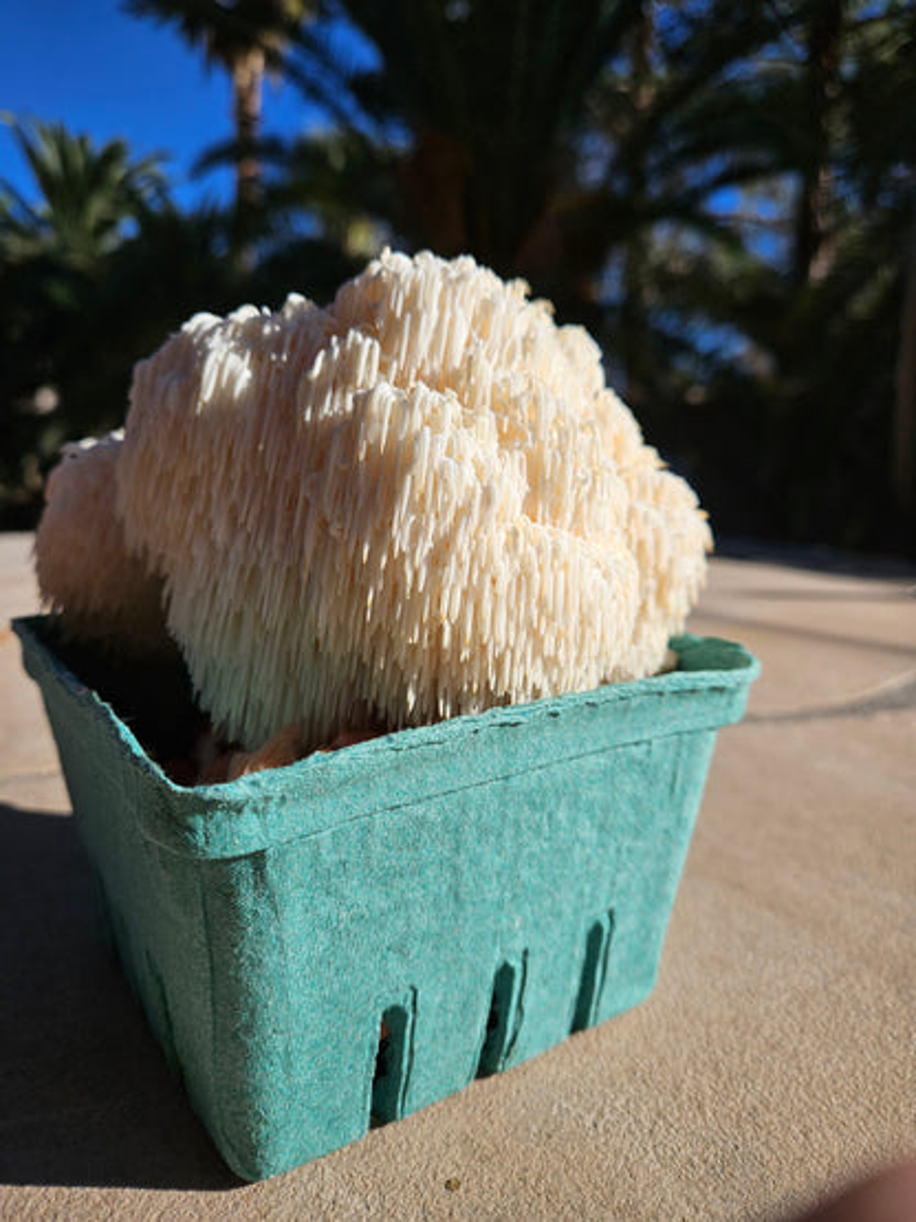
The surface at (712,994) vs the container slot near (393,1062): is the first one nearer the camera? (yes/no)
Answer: No
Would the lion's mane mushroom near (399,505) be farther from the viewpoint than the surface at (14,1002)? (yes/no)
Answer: No
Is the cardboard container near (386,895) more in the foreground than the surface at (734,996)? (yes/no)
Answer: Yes
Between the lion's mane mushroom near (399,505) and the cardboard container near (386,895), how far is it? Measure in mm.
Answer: 81 mm
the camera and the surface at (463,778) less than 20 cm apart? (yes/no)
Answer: No
